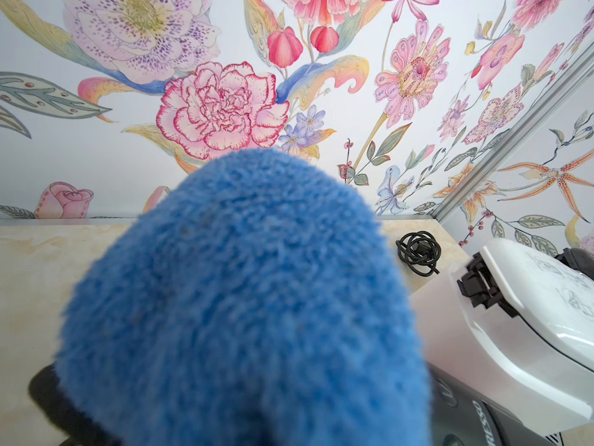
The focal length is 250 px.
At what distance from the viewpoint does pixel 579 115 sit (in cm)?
57.1

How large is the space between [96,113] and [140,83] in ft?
0.180

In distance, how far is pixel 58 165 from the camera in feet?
0.936

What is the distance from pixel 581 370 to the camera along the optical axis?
0.506 ft

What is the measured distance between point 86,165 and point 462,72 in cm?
59.2

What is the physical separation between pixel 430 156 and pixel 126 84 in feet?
1.947

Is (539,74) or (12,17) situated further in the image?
(539,74)

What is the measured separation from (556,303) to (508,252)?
4.3 centimetres

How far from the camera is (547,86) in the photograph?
1.913 feet

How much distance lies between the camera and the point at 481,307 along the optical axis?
7.19 inches

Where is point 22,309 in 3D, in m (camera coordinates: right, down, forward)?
(-0.249, 0.074, 0.240)

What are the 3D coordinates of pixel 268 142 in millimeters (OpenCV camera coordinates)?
(-42, -112, 372)

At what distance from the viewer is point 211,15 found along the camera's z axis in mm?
243

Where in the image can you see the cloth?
(244, 309)

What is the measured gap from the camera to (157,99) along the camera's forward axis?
277 millimetres

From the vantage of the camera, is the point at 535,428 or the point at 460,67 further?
the point at 460,67

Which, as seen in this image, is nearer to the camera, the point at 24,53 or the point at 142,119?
the point at 24,53

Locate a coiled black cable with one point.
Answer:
(420,252)

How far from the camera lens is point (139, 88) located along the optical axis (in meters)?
0.263
